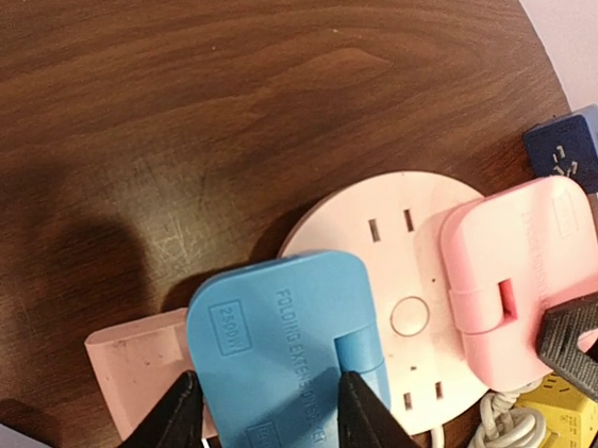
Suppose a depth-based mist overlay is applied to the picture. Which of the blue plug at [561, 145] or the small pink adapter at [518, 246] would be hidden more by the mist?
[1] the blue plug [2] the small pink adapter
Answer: 1
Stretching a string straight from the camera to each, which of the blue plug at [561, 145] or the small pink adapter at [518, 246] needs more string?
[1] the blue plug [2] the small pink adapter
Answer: 1
